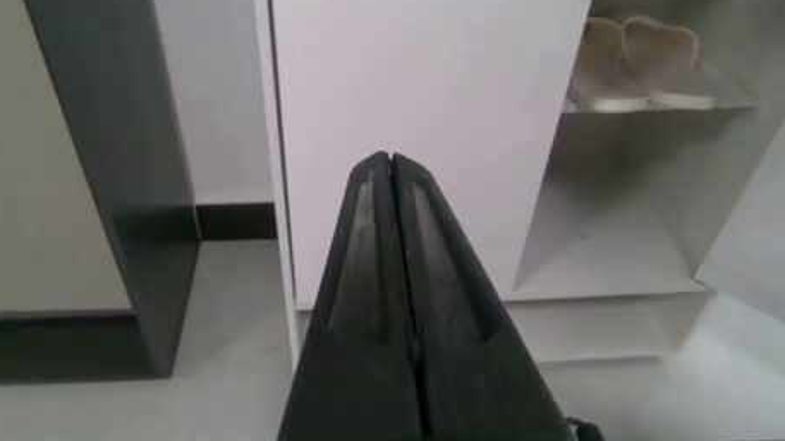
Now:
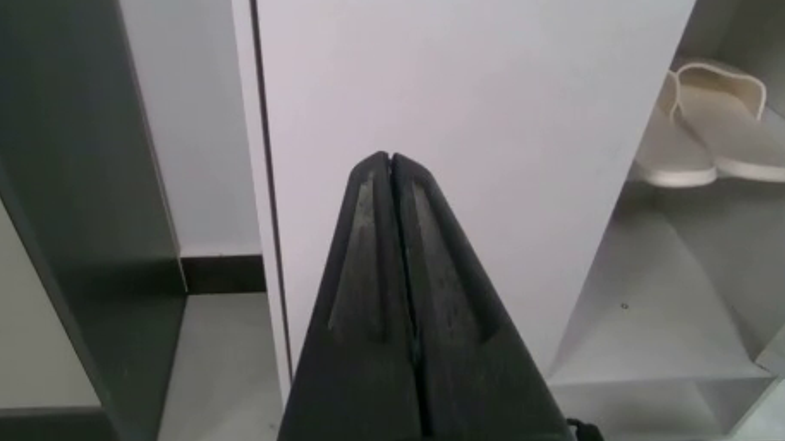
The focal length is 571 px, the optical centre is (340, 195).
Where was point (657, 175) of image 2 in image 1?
[597, 103]
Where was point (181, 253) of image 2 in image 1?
[195, 201]
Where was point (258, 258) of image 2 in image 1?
[266, 208]
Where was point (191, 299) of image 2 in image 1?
[204, 245]
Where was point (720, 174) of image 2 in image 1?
[651, 103]
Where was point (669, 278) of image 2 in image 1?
[626, 215]
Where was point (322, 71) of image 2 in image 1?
[316, 1]
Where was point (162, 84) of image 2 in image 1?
[181, 44]
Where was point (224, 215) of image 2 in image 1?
[234, 166]
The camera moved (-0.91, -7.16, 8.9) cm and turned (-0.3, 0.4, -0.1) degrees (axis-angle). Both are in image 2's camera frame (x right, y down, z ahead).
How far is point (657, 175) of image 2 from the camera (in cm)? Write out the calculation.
In image 1: (597, 103)
Lens distortion: small
Corrected for the turn = (597, 103) rotated by (0.3, -0.4, 0.1) degrees = (593, 101)
Parallax in y = 101 − 175 = -74 px
Pixels from centre = 101 − 195 = -94 px
Depth = (focal length × move down − pixels from centre × move ahead) / parallax = (571 × (-7.16) − (-94) × 8.9) / (-74) = (-4088.36 − (-836.6)) / (-74) = -3251.76 / (-74) = 43.9 cm
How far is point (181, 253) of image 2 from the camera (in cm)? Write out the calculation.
In image 1: (195, 201)
Lens distortion: small
Corrected for the turn = (195, 201) rotated by (0.3, -0.4, 0.1) degrees = (191, 198)
Parallax in y = 198 − 253 = -55 px
Pixels from centre = 198 − 195 = 3 px
Depth = (focal length × move down − pixels from centre × move ahead) / parallax = (571 × (-7.16) − 3 × 8.9) / (-55) = (-4088.36 − 26.7) / (-55) = -4115.06 / (-55) = 74.8 cm
